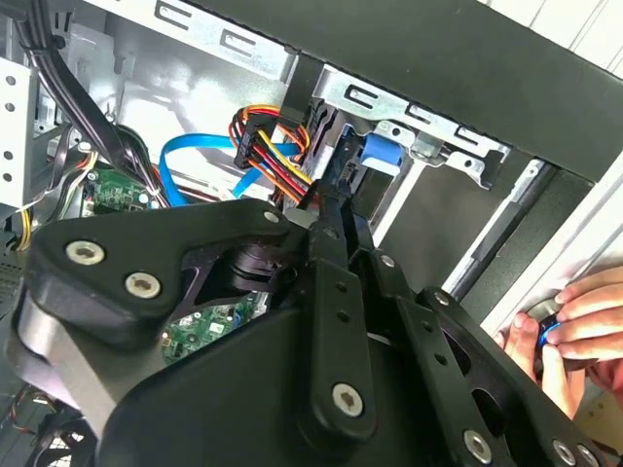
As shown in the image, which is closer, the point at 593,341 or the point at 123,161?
the point at 123,161

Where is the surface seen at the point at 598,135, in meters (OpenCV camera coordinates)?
(0.111, -0.037, 0.146)

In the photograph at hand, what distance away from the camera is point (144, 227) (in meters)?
0.082

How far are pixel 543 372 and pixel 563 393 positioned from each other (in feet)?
0.088

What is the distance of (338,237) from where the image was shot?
0.400 ft

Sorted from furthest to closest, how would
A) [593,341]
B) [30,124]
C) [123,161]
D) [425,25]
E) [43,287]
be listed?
[593,341]
[123,161]
[30,124]
[425,25]
[43,287]

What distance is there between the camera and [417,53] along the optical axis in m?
0.131

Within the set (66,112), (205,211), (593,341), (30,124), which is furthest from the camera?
(593,341)

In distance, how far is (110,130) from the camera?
7.62 inches

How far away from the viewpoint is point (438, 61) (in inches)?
5.20

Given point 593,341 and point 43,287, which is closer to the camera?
point 43,287

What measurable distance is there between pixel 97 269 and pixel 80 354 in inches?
0.56

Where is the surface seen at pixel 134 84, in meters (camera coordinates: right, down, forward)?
(-0.133, -0.112, 0.292)

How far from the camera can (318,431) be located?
58 millimetres

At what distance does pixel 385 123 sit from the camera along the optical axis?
0.155 metres

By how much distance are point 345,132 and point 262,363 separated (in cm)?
12.5

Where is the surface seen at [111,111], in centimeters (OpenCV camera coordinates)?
(-12.7, -7.7, 24.5)

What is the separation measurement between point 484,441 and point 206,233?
0.069 m

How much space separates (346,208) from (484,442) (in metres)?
0.098

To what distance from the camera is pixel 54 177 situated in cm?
24.2

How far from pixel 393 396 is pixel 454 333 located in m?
0.039

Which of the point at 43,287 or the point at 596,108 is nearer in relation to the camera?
the point at 43,287

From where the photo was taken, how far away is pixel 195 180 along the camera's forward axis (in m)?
0.329
